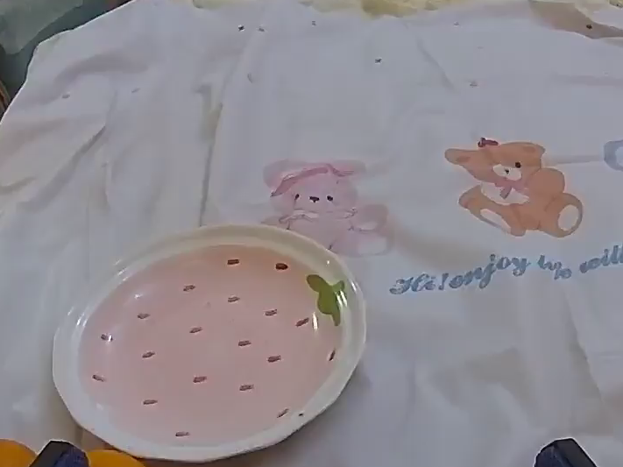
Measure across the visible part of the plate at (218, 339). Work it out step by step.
Real span ≈ 19.6 cm
Opposite edges: (55, 384), (363, 303)
Span in pixels = √((363 - 55)² + (384 - 303)²) = 318 px
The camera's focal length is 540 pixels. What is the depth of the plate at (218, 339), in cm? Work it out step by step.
Distance from the camera = focal length · real span / span in pixels = 540 · 19.6 / 318 = 33.3 cm
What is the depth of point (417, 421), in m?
0.28
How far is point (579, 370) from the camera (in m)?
0.29
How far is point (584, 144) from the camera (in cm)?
45.8
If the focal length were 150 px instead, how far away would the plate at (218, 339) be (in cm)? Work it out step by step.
Distance from the camera = focal length · real span / span in pixels = 150 · 19.6 / 318 = 9.2 cm
